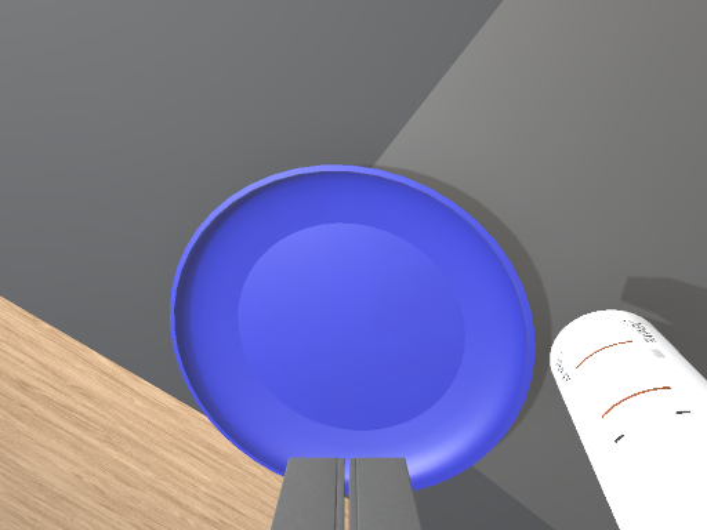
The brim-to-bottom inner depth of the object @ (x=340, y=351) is 2 cm.
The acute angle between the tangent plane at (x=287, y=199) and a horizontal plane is 23°.
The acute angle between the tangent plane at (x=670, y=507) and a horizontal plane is 58°.
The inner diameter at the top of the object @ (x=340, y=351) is 24 cm.
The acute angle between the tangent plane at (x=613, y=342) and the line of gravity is 0°.
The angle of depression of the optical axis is 68°.
